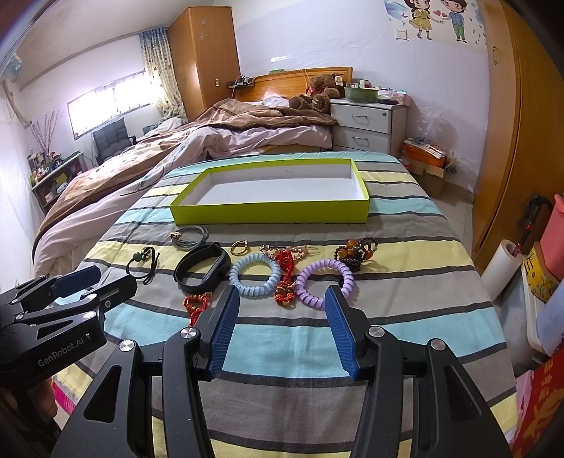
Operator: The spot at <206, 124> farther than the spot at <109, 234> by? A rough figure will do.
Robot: About 22 inches further away.
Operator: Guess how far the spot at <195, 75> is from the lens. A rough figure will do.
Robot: Estimated at 71 inches.
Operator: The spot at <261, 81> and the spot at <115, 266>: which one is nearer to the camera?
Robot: The spot at <115, 266> is closer to the camera.
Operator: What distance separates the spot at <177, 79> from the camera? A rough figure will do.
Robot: I'd estimate 82 inches.
